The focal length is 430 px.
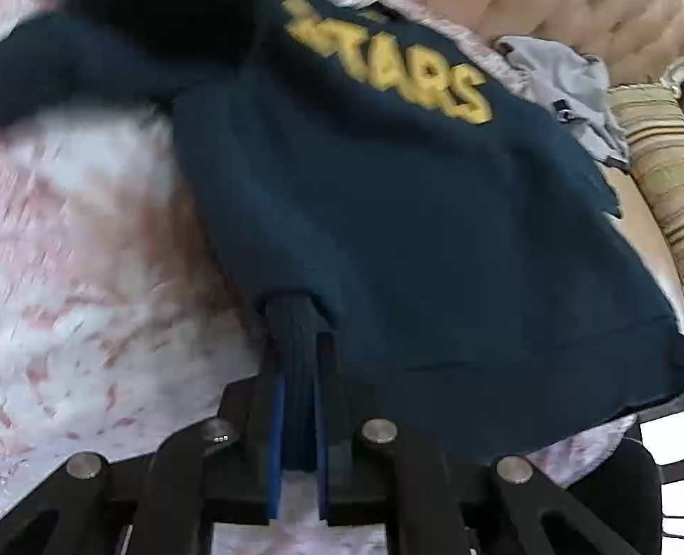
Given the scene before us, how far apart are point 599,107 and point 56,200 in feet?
3.143

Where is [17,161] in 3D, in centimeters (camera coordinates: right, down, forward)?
(-13.5, -4.6, 13.9)

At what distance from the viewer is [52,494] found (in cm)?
5.6

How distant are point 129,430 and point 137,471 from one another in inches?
3.14

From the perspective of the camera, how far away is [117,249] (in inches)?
6.19

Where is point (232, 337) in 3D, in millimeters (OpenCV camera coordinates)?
(-46, 26, 177)

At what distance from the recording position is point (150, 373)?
150 mm

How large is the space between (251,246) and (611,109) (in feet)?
3.304

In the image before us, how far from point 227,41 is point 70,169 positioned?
3.99 inches

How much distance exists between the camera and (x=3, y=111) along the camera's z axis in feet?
0.437

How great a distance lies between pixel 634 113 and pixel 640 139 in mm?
76

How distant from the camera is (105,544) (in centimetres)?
5.8

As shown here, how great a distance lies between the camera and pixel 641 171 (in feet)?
2.545

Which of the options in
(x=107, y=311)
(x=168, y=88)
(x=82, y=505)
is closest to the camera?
(x=82, y=505)

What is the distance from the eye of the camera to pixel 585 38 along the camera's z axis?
2.414 ft

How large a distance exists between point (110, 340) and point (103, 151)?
0.086 meters

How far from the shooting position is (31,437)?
11.4cm

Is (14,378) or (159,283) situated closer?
(14,378)

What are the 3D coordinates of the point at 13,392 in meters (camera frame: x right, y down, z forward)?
(-0.112, 0.043, 0.115)

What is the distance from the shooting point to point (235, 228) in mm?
158

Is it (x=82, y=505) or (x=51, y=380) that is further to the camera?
(x=51, y=380)

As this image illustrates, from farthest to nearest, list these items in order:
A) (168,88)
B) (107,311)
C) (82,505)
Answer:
(168,88)
(107,311)
(82,505)
